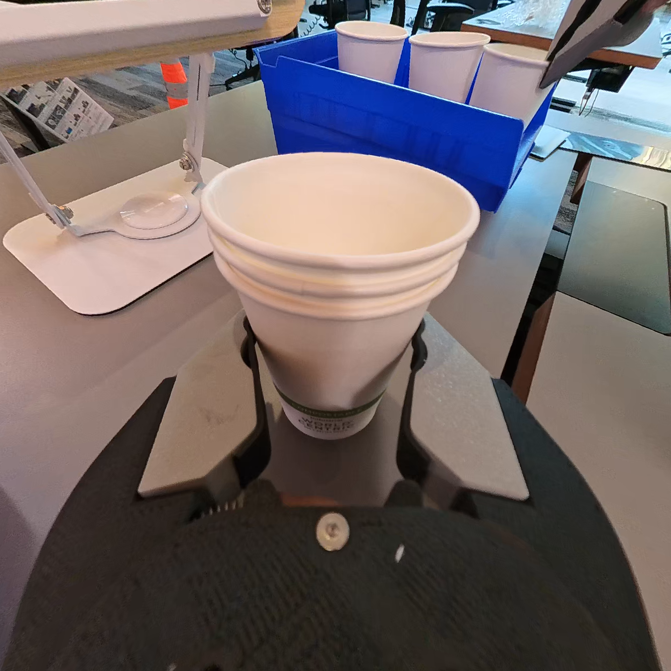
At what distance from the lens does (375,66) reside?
1.124ft

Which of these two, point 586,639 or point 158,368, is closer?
point 586,639

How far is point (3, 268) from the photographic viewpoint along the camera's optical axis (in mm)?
241

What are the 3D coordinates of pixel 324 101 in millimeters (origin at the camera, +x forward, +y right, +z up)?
(292, -12, 242)

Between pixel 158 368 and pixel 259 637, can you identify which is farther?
pixel 158 368

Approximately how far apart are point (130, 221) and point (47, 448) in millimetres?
205

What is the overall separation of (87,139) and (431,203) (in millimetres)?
505

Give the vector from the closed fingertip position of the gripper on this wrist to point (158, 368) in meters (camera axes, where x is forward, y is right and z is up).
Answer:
(0.044, -0.123, -0.038)

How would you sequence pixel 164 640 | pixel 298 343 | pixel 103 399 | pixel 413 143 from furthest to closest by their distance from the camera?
pixel 413 143, pixel 103 399, pixel 298 343, pixel 164 640

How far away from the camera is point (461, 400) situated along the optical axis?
0.081m

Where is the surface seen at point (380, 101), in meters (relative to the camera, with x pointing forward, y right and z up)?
(0.263, 0.042, 0.219)

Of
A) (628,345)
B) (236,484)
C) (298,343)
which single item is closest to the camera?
(236,484)

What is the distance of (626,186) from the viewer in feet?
1.256

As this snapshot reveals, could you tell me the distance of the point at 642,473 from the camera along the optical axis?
0.173m

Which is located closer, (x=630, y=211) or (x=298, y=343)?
(x=298, y=343)

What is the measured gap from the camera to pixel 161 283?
0.779 ft

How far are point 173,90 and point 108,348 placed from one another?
5.917ft

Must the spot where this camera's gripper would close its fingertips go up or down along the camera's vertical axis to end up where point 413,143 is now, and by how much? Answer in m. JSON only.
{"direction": "up", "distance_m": 0.172}

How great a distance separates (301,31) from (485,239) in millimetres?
4381

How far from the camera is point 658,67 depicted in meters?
3.654

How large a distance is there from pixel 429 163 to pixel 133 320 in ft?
0.990

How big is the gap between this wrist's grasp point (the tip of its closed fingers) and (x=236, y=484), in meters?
0.101

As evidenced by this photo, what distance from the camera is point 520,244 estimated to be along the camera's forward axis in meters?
0.298

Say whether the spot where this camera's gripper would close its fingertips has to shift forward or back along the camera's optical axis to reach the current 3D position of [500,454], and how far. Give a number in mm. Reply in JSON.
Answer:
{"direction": "back", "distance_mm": 86}

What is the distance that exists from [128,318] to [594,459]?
33.8cm

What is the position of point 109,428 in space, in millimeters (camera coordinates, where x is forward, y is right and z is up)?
(172, -138, -57)

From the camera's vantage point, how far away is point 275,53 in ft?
1.032
